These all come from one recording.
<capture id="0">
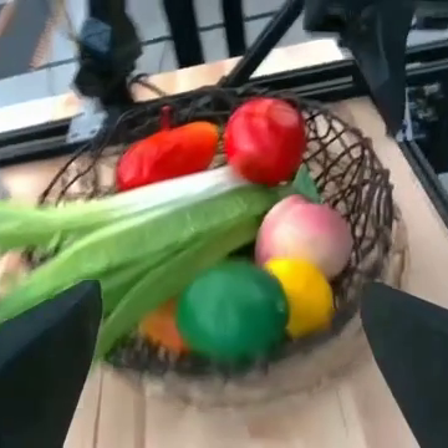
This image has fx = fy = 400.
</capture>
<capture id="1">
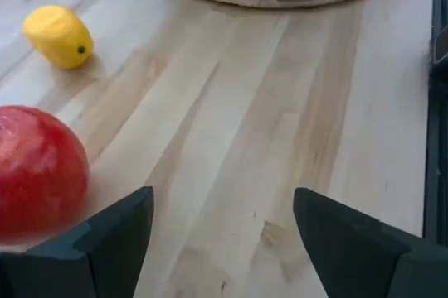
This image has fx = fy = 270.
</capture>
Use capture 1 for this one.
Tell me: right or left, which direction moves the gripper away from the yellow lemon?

Right.

